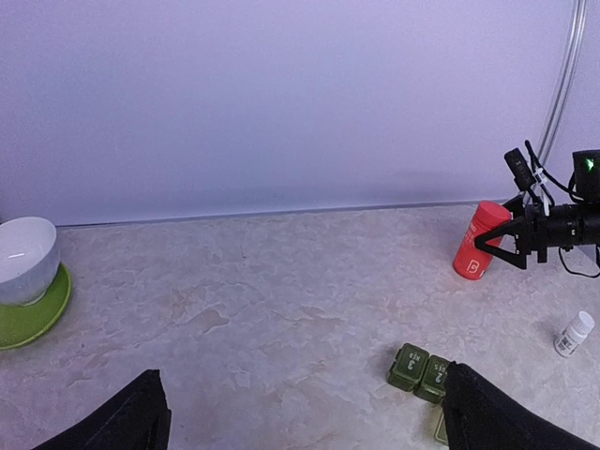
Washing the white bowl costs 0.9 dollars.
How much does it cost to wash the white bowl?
Washing the white bowl costs 0.9 dollars.
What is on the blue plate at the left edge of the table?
The plate is green, not blue, and a white bowl is on it.
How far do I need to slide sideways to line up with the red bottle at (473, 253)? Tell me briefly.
About 240 millimeters to the right.
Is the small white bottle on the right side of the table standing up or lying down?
standing up
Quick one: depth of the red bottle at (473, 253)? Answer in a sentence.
I'd say 416 millimeters.
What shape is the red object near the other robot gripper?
a cylinder
